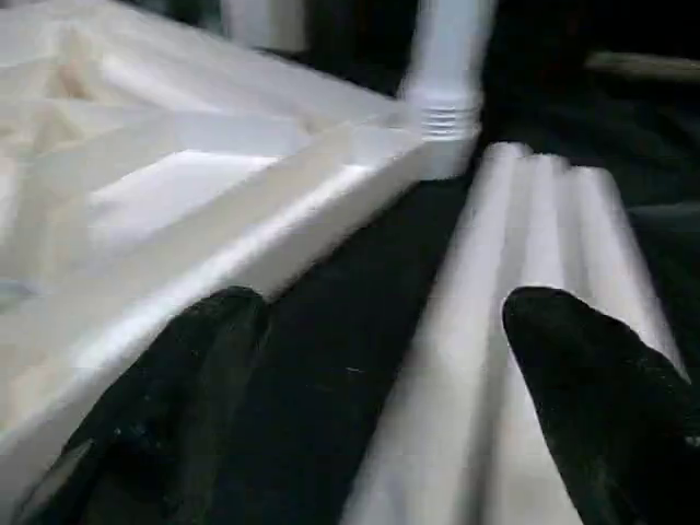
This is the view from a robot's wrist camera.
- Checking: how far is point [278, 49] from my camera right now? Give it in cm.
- Approx. 56.1 centimetres
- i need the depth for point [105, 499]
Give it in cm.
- Approx. 5.0 centimetres
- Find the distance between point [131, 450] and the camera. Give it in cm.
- Approx. 5.4 centimetres
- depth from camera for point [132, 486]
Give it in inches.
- Approx. 2.1 inches
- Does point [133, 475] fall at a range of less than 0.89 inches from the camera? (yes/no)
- No
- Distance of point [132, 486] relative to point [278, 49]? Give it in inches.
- Approx. 23.5 inches
